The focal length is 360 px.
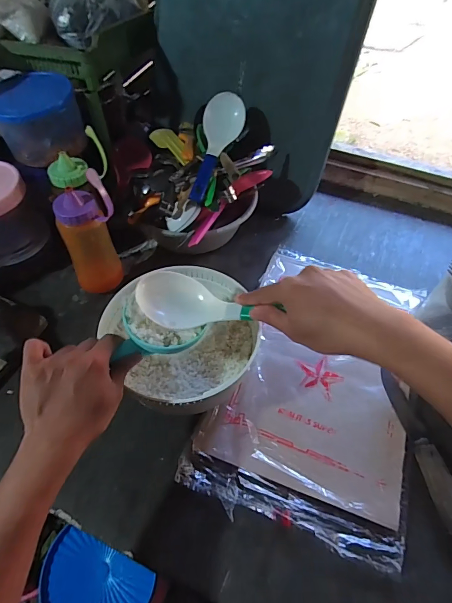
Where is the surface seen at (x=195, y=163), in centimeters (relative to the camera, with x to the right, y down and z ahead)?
(-5.2, -23.4, 61.3)

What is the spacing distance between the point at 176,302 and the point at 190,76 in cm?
52.0

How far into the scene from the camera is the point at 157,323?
40.5cm

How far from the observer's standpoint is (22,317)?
23.81 inches

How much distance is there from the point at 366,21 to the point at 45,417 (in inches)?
28.41

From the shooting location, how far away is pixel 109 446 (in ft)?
1.581

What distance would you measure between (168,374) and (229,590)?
25.3cm

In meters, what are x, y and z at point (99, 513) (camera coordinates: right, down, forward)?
(-0.155, 0.259, 0.445)

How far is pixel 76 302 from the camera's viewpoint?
626 mm

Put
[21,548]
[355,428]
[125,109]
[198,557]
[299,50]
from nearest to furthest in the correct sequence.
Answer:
[21,548] < [198,557] < [355,428] < [299,50] < [125,109]

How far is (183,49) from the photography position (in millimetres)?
680

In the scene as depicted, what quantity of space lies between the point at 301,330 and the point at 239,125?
46.4cm

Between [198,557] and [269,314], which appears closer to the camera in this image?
[269,314]

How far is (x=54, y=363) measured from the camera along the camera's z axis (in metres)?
0.355

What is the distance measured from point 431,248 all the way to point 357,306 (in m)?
0.538

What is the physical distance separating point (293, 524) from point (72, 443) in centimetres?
28.0

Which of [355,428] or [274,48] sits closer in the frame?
[355,428]

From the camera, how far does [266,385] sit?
53.5 cm

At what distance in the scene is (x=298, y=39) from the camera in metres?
0.604

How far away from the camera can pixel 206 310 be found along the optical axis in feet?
1.354

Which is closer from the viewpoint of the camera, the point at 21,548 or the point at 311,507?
the point at 21,548

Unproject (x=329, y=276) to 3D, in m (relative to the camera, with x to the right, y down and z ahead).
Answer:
(0.095, -0.023, 0.330)

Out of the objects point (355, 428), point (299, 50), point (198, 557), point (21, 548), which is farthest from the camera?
point (299, 50)
